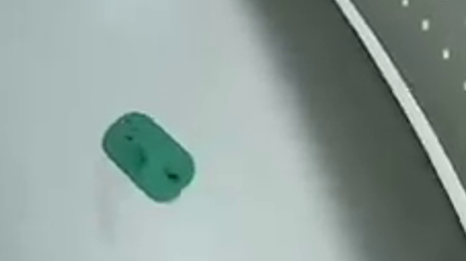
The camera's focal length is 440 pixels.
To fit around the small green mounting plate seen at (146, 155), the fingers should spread 24 mm.
